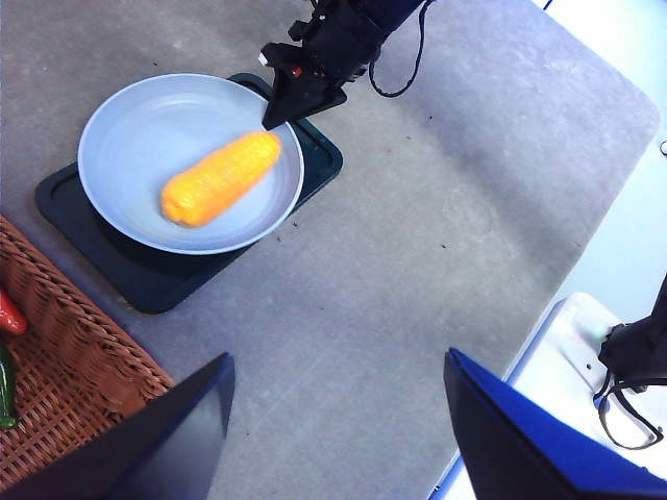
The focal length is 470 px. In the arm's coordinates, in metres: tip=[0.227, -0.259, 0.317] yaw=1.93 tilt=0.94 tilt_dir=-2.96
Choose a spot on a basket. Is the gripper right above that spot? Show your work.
Basket: at (63, 365)
Where the gripper would land: (253, 489)
Gap right in the picture ≈ -0.154 m
Gap up in the picture ≈ 0.080 m
Picture right, in the arm's axes = (cos(yaw), sin(yaw)) = (cos(1.93), sin(1.93)) = (-0.352, 0.936)
Picture up, in the arm's axes = (-sin(yaw), cos(yaw)) = (-0.936, -0.352)
Move = gap right · picture right + gap up · picture up = -0.154 · (-0.352, 0.936) + 0.080 · (-0.936, -0.352) = (-0.021, -0.172) m
New position = tip + move = (0.227, -0.259) + (-0.021, -0.172) = (0.206, -0.431) m
Length of the move = √((-0.021)² + (-0.172)²) = 0.173 m
Lined up (within 0.02 m)? 0.173 ≥ 0.02, so no
